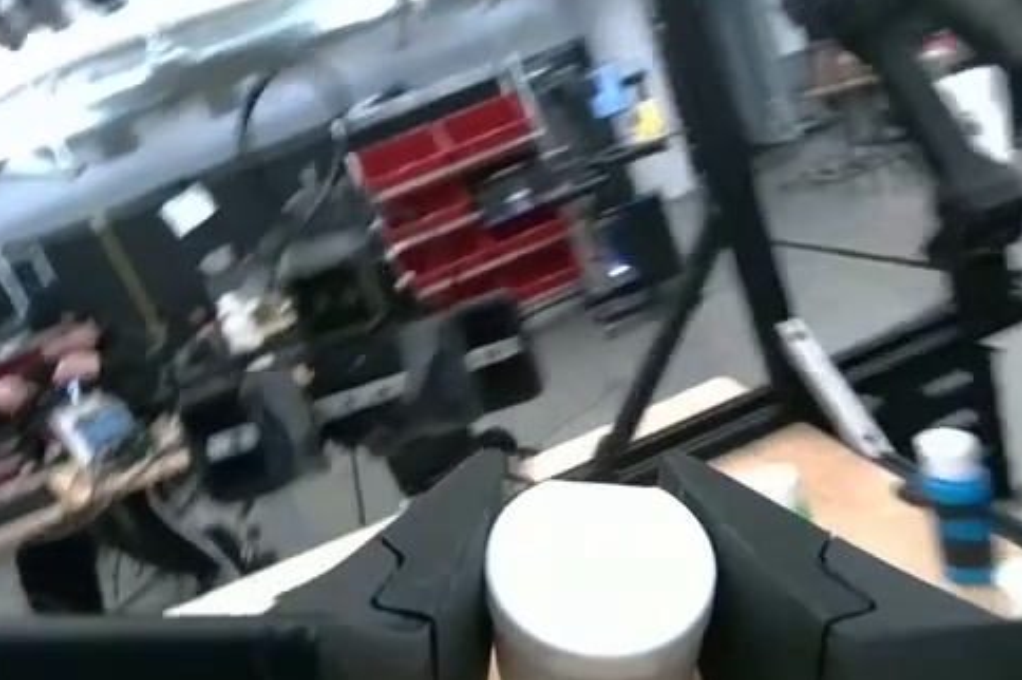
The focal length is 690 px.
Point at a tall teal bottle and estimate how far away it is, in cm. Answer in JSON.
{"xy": [955, 480], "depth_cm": 40.8}
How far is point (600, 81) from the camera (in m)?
3.938
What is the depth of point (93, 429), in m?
2.126
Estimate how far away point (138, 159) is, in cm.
404.3
